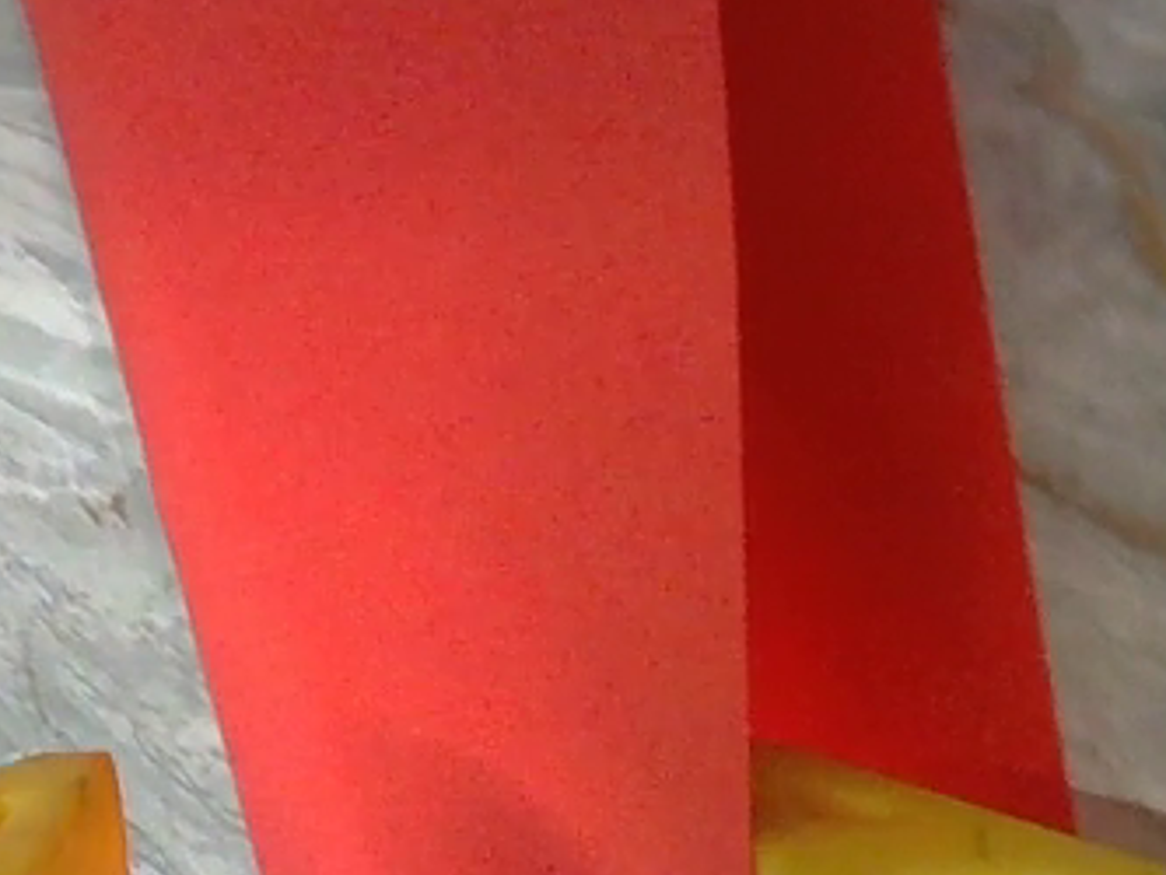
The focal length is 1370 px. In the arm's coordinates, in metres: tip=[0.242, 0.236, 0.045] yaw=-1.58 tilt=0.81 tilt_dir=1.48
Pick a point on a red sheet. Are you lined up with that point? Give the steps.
Red sheet: at (414, 43)
Going straight down, the gripper lands at: (608, 658)
Error right in the image ≈ -0.023 m
Error up in the image ≈ 0.046 m
Image right, in the arm's axes = (cos(yaw), sin(yaw)) = (cos(-1.58), sin(-1.58)) = (-0.009, -1.000)
Image up, in the arm's axes = (-sin(yaw), cos(yaw)) = (1.000, -0.009)
Move = error right · image right + error up · image up = -0.023 · (-0.009, -1.000) + 0.046 · (1.000, -0.009) = (0.046, 0.023) m
Target = tip + move = (0.242, 0.236) + (0.046, 0.023) = (0.288, 0.259) m
Length of the move = √(0.046² + 0.023²) = 0.051 m
Lined up (within 0.02 m)? 0.051 ≥ 0.02, so no
